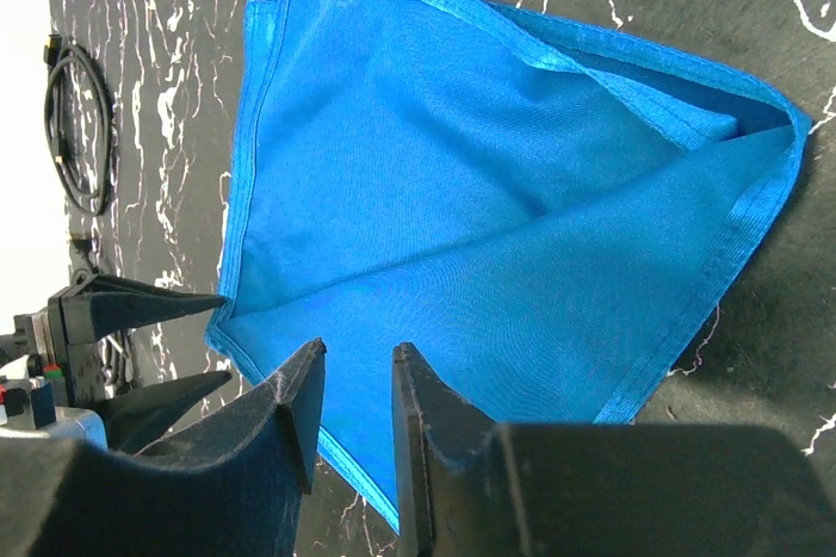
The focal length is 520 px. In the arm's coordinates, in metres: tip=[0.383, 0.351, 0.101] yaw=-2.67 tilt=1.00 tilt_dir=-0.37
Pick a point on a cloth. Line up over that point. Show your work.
Cloth: at (515, 173)
Going straight down, the gripper lands at: (500, 309)
Gap right in the picture ~ 0.003 m
Gap up in the picture ~ 0.052 m
Picture right, in the arm's axes = (cos(yaw), sin(yaw)) = (cos(-2.67), sin(-2.67)) = (-0.891, -0.454)
Picture up, in the arm's axes = (-sin(yaw), cos(yaw)) = (0.454, -0.891)
Move = gap right * picture right + gap up * picture up = 0.003 * (-0.891, -0.454) + 0.052 * (0.454, -0.891) = (0.021, -0.048) m
Goal = tip + move = (0.383, 0.351) + (0.021, -0.048) = (0.404, 0.303) m
Length of the move = sqrt(0.021**2 + (-0.048)**2) = 0.052 m
Lined up before moving (within 0.02 m)? 0.052 >= 0.02, so no
